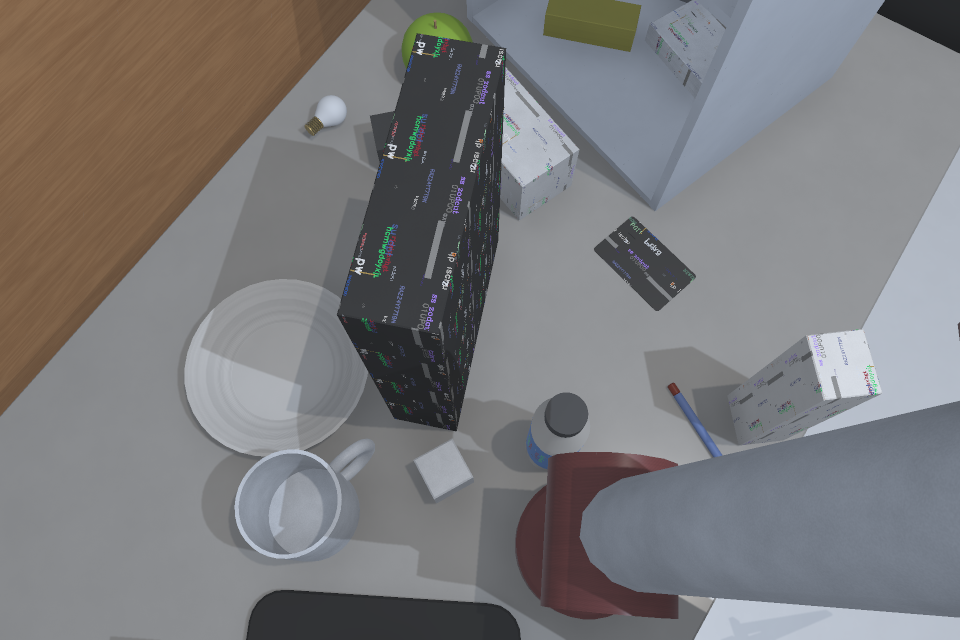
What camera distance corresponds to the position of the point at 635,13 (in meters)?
0.765

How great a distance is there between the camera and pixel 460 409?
2.176 ft

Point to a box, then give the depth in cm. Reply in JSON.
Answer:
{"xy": [805, 387], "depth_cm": 52.1}

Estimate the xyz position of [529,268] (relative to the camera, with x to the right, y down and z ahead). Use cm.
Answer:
(4.7, -4.9, 72.0)

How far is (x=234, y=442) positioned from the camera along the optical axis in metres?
0.645

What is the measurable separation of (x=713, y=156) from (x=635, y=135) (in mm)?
81

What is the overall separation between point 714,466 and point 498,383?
353 millimetres

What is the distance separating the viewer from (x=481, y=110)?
1.478 ft

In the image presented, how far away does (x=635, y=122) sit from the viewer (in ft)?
2.497

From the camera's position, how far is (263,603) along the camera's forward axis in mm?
614

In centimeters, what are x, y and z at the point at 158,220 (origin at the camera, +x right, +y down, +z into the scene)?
(-41.6, -12.9, 98.0)

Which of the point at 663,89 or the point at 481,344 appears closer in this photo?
the point at 481,344

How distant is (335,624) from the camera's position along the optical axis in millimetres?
609

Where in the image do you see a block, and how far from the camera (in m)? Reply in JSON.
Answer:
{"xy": [593, 22], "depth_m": 0.762}

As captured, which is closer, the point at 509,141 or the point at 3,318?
the point at 509,141

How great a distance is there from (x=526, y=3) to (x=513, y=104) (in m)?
0.179

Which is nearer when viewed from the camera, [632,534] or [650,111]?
[632,534]

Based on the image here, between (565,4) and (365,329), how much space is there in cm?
49.7

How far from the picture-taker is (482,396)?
0.679 meters
